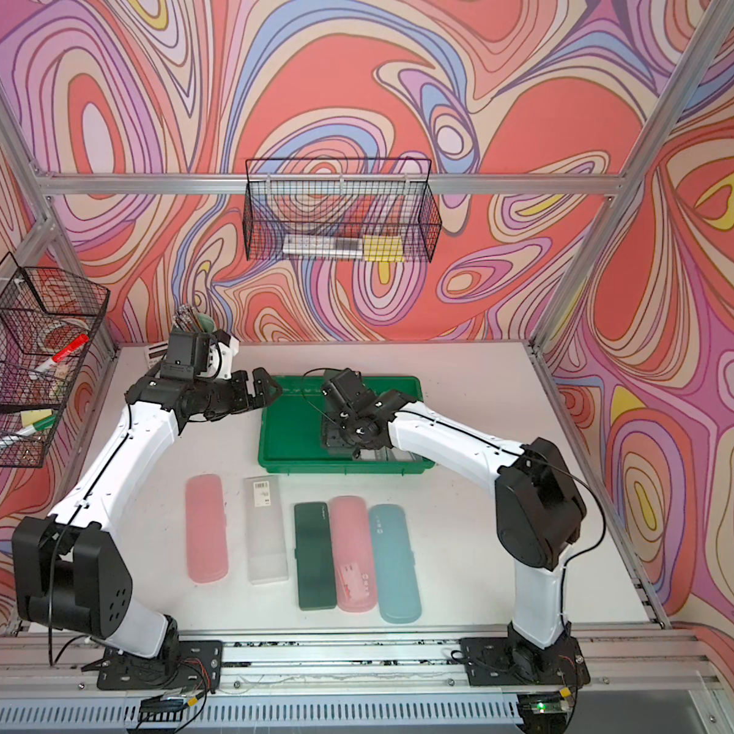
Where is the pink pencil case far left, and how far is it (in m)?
(205, 526), 0.903 m
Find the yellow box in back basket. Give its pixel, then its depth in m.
(391, 248), 0.938 m
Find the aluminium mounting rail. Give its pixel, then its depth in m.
(643, 660), 0.770 m
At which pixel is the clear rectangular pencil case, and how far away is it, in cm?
(264, 511), 91.4 cm
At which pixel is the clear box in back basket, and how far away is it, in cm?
(316, 246), 83.5 cm
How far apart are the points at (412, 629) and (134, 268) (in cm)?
98.6
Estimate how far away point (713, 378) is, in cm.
72.8
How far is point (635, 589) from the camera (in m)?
0.84
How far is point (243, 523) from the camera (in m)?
0.91
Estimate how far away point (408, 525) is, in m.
0.91
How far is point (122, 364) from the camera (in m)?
1.19
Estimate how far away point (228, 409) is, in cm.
73.8
